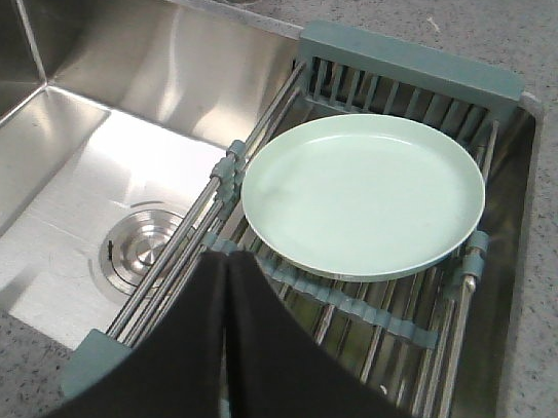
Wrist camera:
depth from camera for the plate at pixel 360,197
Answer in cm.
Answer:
Depth: 41.7 cm.
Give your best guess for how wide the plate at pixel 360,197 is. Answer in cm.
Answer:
17.8 cm wide.
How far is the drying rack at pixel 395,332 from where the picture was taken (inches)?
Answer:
14.2 in from the camera.
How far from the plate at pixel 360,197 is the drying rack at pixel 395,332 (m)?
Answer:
Roughly 0.107 m in a straight line.
